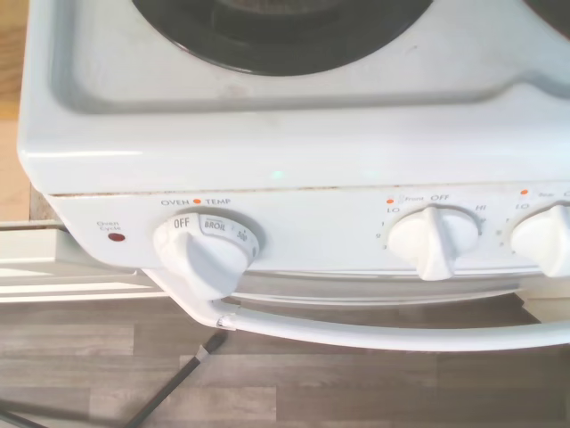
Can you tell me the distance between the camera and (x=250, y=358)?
1157mm

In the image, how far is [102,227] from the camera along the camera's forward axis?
30.9 centimetres

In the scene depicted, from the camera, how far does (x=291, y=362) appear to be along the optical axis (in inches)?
45.42

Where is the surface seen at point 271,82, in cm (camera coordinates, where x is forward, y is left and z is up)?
(27.8, 1.1, 7.0)

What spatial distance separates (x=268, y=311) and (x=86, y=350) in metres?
0.909

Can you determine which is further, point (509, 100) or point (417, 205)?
point (417, 205)

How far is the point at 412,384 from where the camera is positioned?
114.4 centimetres

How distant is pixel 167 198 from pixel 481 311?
1004mm

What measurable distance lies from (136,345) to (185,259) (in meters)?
0.971

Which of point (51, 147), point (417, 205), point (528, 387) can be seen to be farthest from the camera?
point (528, 387)

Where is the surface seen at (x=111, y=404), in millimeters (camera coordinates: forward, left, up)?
(1163, 390, -404)

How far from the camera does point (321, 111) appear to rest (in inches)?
10.49

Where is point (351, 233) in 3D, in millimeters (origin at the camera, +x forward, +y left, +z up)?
(318, -35, -10)

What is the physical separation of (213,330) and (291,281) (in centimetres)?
85.1

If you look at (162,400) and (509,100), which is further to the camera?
(162,400)

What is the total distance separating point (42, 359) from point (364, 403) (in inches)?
27.85

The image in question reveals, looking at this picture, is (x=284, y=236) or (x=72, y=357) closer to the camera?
(x=284, y=236)

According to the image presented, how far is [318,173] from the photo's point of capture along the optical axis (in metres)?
0.274

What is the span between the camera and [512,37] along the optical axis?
27.7cm

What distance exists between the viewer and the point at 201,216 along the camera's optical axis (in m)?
0.294

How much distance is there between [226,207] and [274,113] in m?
0.062

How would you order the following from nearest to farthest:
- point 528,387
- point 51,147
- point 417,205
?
point 51,147, point 417,205, point 528,387

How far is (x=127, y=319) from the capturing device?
1.192 m
